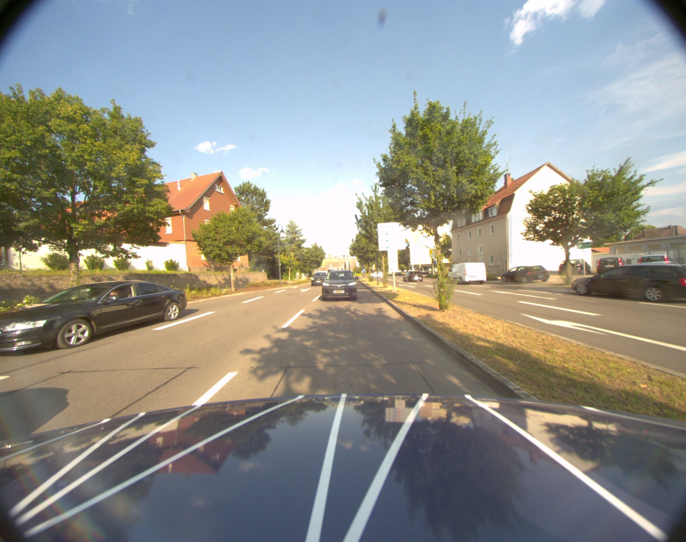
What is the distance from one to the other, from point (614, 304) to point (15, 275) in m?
28.8

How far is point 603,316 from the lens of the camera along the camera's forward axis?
724 cm

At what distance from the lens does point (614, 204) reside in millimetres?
13946

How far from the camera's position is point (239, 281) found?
29.3 metres

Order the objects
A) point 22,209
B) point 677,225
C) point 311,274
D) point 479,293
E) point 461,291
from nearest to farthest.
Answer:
point 22,209, point 479,293, point 461,291, point 311,274, point 677,225

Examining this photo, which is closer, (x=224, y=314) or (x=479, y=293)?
(x=224, y=314)

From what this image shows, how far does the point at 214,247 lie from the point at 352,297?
41.5 feet

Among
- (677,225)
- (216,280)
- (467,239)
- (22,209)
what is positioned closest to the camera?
(22,209)

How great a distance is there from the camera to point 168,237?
87.1 ft

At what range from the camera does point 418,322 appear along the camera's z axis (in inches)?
271

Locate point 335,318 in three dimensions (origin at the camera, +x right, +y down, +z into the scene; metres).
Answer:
(-0.30, 1.58, 8.54)

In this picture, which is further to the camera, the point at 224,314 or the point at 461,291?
the point at 461,291

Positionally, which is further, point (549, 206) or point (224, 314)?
point (549, 206)

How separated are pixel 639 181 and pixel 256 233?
2466cm

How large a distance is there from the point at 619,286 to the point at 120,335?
18141mm

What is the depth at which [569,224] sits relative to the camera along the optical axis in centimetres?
1819

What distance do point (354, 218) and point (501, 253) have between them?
20018mm

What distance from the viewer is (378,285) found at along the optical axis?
2331cm

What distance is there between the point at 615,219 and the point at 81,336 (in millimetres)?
22891

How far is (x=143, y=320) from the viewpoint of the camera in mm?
7138

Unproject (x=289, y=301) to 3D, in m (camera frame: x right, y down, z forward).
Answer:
(-3.20, 1.61, 14.12)

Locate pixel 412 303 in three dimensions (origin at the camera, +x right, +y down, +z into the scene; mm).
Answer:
(2961, 1314, 10475)

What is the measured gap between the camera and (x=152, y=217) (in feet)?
33.4
